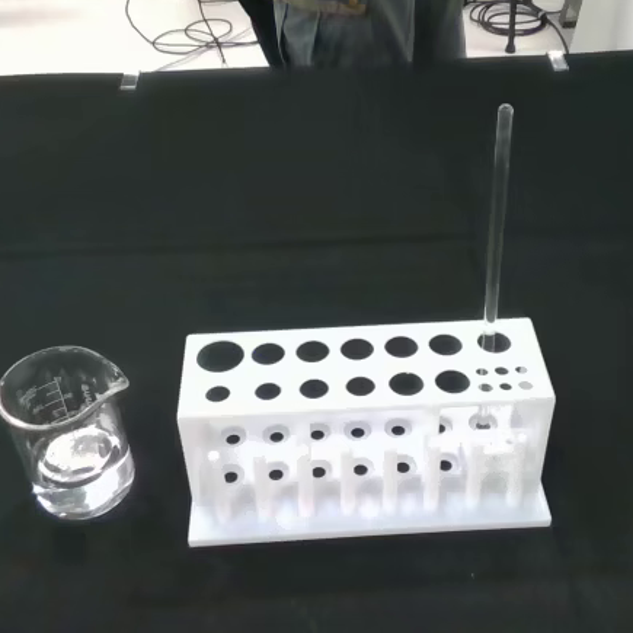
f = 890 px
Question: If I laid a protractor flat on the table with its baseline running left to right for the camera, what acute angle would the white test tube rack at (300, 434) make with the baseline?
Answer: 2 deg.

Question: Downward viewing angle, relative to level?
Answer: 43 deg.

